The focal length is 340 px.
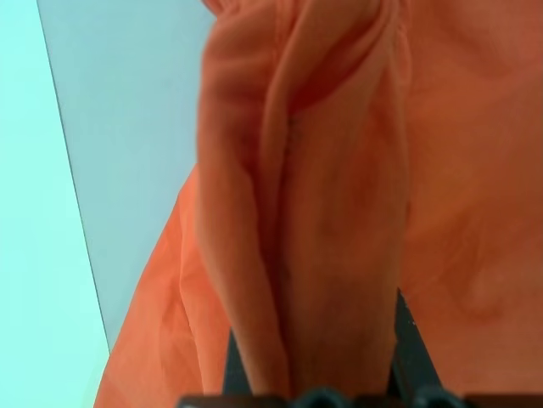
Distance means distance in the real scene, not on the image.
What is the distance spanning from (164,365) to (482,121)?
170mm

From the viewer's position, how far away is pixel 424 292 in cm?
12.7

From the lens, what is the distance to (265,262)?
0.083m

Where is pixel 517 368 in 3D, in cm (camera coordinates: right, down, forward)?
(9.6, 6.4, 12.9)

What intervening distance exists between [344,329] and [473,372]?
0.091 m

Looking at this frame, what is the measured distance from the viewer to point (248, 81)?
89mm

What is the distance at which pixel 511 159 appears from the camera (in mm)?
129

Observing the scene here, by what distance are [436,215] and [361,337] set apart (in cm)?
7.3

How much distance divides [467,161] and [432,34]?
5.2 centimetres

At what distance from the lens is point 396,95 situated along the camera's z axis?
10.7 cm

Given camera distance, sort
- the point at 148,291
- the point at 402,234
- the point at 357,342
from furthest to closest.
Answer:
1. the point at 148,291
2. the point at 402,234
3. the point at 357,342

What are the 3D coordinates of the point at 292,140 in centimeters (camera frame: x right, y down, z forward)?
(0.6, -1.7, 8.9)

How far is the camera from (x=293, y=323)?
78 millimetres

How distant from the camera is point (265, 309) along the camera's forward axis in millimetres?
75

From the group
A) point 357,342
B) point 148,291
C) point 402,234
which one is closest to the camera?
point 357,342

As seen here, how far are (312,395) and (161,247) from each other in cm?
12.3

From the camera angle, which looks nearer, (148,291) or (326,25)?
(326,25)

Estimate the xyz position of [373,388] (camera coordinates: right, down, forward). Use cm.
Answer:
(2.2, 3.9, 7.1)

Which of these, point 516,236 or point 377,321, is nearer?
point 377,321

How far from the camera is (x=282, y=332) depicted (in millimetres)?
78

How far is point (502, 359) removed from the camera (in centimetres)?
12.9

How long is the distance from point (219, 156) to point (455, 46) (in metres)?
0.108
